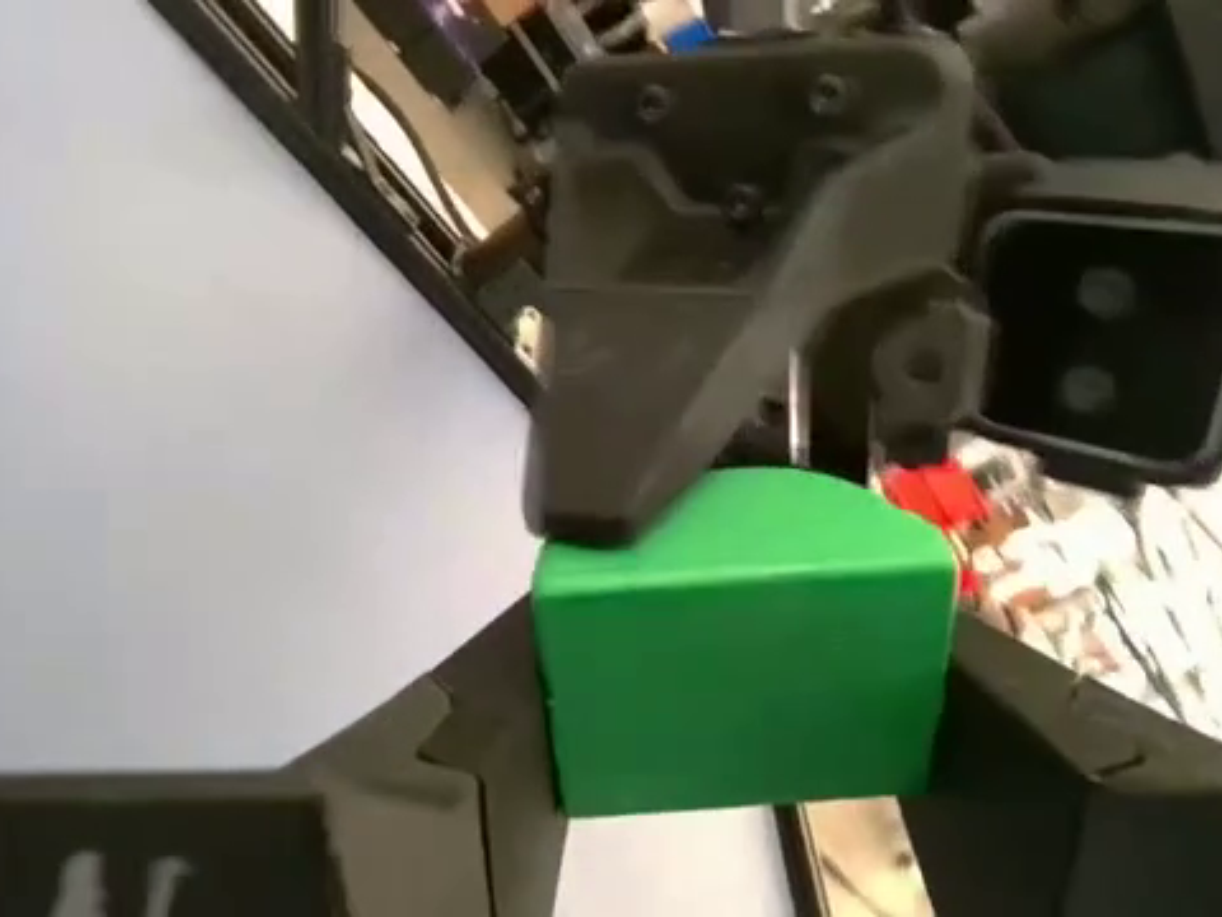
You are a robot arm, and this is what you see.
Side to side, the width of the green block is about 3.8 centimetres.
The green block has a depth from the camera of 7.5 centimetres.
